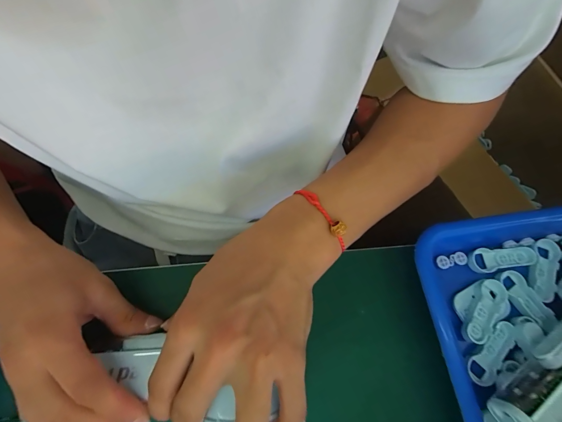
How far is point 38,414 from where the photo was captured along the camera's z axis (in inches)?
6.37

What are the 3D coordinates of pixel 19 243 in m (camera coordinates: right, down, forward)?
(-0.174, 0.022, 0.194)

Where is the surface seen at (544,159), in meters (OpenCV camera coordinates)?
(0.605, -0.117, 0.666)

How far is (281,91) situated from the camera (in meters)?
0.169

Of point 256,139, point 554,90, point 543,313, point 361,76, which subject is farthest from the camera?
point 554,90

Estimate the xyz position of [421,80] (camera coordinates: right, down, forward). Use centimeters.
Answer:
(9.3, -8.6, 19.2)

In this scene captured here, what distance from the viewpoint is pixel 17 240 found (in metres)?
0.194

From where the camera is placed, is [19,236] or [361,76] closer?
[361,76]

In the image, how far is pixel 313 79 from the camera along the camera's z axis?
16.4 centimetres

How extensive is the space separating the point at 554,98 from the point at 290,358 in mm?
738

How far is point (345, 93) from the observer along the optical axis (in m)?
0.171

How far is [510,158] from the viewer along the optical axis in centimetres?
75.8

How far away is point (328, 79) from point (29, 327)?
0.219m

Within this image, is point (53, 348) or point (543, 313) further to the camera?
point (543, 313)

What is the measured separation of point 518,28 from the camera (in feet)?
0.580

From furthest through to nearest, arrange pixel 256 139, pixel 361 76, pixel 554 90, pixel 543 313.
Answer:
pixel 554 90
pixel 543 313
pixel 256 139
pixel 361 76

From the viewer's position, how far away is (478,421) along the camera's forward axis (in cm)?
17.9

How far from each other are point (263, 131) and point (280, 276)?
0.093m

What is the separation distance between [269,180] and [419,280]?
5.22 inches

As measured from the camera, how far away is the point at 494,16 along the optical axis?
17.3 cm

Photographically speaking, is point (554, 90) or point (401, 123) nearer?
point (401, 123)

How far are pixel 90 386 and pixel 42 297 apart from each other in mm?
60

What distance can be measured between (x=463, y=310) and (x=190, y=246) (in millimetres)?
238
